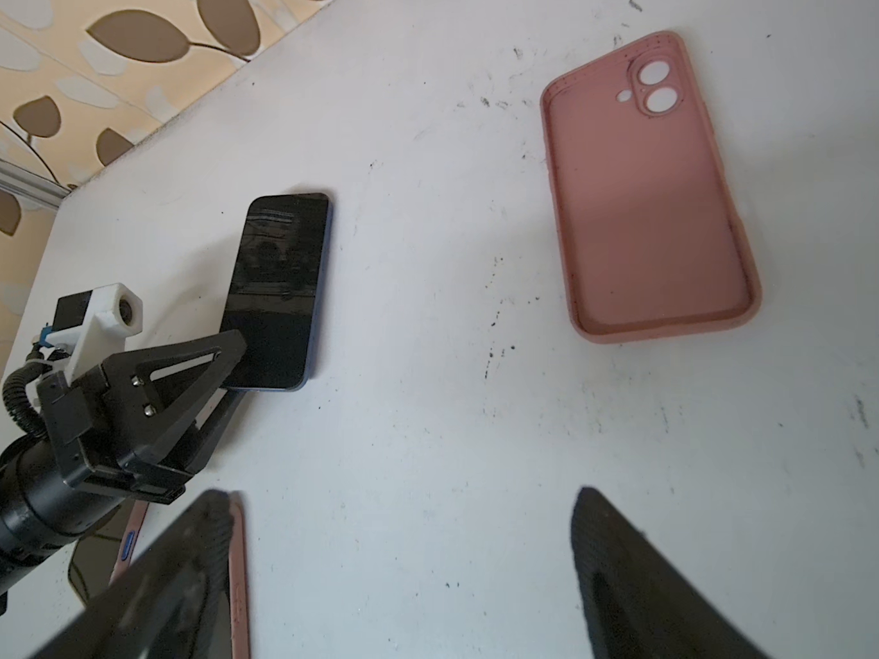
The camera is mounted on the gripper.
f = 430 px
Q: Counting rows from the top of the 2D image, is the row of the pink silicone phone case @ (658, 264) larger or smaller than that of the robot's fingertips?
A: smaller
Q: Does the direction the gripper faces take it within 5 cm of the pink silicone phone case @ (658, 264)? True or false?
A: false
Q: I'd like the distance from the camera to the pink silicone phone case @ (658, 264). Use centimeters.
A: approximately 19.9 cm
